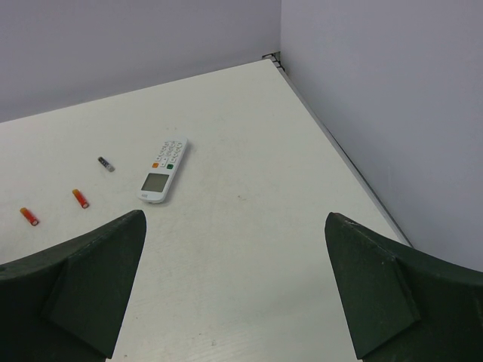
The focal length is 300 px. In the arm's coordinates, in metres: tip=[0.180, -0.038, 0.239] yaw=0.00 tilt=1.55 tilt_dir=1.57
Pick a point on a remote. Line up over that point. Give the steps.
Remote: pixel (153, 191)
Spot straight below the gripper: (259, 331)
Offset right in the image ≈ -0.155 m
Offset up in the image ≈ 0.196 m
Image right, in the arm's axes = (cos(yaw), sin(yaw)) = (cos(0.00), sin(0.00)) = (1.000, 0.000)
Image up, in the arm's axes = (-sin(yaw), cos(yaw)) = (0.000, 1.000)
Move = offset right × image right + offset up × image up = -0.155 × (1.000, 0.000) + 0.196 × (0.000, 1.000) = (-0.155, 0.196) m
New position = tip + move = (0.180, -0.038) + (-0.155, 0.196) = (0.025, 0.158) m
Distance to move = √((-0.155)² + 0.196²) = 0.250 m
Lined up before the move (within 0.02 m)? 0.250 ≥ 0.02, so no
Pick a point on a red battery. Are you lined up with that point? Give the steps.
Red battery: pixel (79, 196)
Spot straight below the gripper: (259, 331)
Offset right in the image ≈ -0.286 m
Offset up in the image ≈ 0.204 m
Image right, in the arm's axes = (cos(yaw), sin(yaw)) = (cos(0.00), sin(0.00)) = (1.000, 0.000)
Image up, in the arm's axes = (-sin(yaw), cos(yaw)) = (0.000, 1.000)
Move = offset right × image right + offset up × image up = -0.286 × (1.000, 0.000) + 0.204 × (0.000, 1.000) = (-0.286, 0.204) m
New position = tip + move = (0.180, -0.038) + (-0.286, 0.204) = (-0.106, 0.166) m
Distance to move = √((-0.286)² + 0.204²) = 0.351 m
Lined up (within 0.02 m)? 0.351 ≥ 0.02, so no
